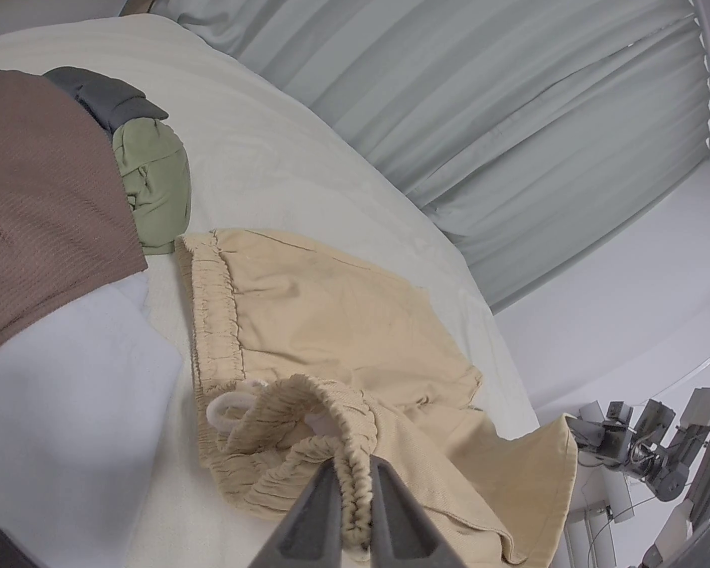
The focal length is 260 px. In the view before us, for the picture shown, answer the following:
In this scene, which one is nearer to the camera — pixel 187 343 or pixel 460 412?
pixel 187 343

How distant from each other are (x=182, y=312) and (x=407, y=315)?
11.49 inches

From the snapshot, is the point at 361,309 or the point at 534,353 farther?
the point at 534,353

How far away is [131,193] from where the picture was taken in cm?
15.3

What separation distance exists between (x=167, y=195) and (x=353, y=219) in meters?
0.363

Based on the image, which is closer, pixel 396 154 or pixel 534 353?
pixel 396 154

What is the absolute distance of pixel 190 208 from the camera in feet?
0.704

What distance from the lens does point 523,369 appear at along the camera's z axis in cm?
185.0

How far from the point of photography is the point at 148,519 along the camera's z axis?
0.074 meters

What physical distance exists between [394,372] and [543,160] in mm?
1545

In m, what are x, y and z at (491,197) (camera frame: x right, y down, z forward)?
(0.757, -0.500, 1.347)

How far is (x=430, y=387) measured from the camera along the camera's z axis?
0.273 meters

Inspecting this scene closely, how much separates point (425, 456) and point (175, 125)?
0.429 m

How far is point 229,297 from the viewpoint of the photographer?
17.0 centimetres

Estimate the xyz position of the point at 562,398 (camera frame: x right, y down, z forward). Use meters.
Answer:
(1.788, 0.909, 1.720)

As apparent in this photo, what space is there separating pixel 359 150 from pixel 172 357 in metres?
1.205

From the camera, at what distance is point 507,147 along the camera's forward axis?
1.120 m

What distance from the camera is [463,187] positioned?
1.339m

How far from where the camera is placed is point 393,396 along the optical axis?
0.232 m

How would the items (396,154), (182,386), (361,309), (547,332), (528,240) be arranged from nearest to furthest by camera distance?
(182,386) → (361,309) → (396,154) → (528,240) → (547,332)

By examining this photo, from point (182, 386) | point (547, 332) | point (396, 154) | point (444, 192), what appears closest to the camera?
point (182, 386)

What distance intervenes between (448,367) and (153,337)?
0.392 meters

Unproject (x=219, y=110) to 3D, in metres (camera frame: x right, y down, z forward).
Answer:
(-0.231, -0.312, 0.386)
